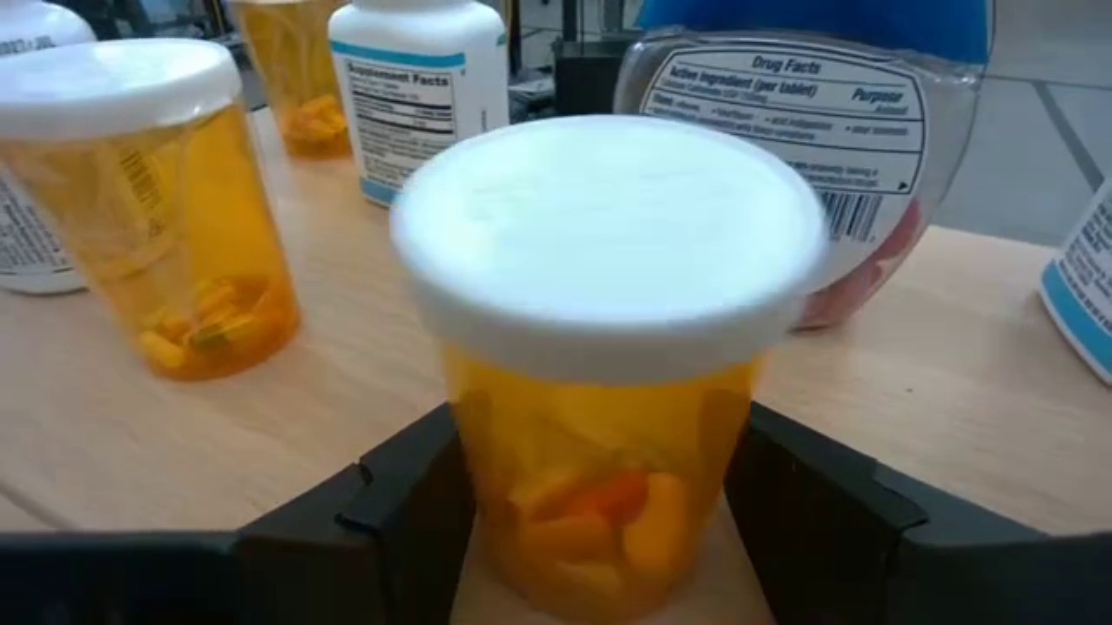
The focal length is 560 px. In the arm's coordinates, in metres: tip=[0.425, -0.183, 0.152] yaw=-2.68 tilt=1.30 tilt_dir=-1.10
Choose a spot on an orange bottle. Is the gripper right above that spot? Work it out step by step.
Orange bottle: pixel (607, 355)
Going straight down, the gripper lands at: (605, 411)
Error right in the image ≈ -0.002 m
Error up in the image ≈ -0.038 m, after correcting for the viewing angle (in raw pixels, the point is above the landing spot)
Image right, in the arm's axes = (cos(yaw), sin(yaw)) = (cos(-2.68), sin(-2.68)) = (-0.895, -0.445)
Image up, in the arm's axes = (-sin(yaw), cos(yaw)) = (0.445, -0.895)
Move = error right × image right + error up × image up = -0.002 × (-0.895, -0.445) + (-0.038) × (0.445, -0.895) = (-0.015, 0.035) m
Target = tip + move = (0.425, -0.183) + (-0.015, 0.035) = (0.410, -0.148) m
Length of the move = √((-0.015)² + 0.035²) = 0.038 m
Lined up (within 0.02 m)? 0.038 ≥ 0.02, so no
